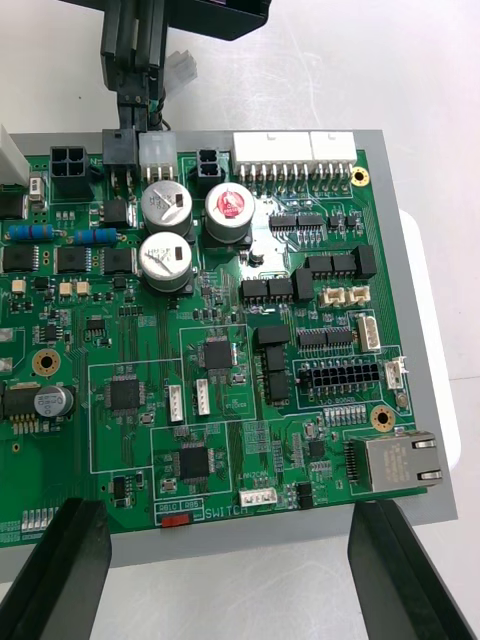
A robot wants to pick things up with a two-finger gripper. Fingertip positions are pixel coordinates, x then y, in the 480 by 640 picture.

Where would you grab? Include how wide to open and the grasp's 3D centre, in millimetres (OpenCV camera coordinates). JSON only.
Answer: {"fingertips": [[144, 160], [198, 334]], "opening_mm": 71, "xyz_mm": [-24, -29, 145]}

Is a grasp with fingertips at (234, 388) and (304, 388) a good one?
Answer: No

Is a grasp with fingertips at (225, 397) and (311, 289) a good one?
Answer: No

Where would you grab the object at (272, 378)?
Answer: [[213, 363], [329, 329]]

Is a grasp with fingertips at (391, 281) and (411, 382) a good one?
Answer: No

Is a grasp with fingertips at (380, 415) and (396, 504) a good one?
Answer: Yes

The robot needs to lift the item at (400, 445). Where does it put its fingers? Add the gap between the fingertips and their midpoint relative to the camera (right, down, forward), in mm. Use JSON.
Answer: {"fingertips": [[380, 400], [397, 517]], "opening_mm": 40, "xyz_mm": [54, 48, 138]}

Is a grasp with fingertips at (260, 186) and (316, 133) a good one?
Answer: No

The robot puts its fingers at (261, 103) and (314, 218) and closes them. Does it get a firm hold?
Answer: Yes

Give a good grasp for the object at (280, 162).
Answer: [[285, 117], [294, 204]]

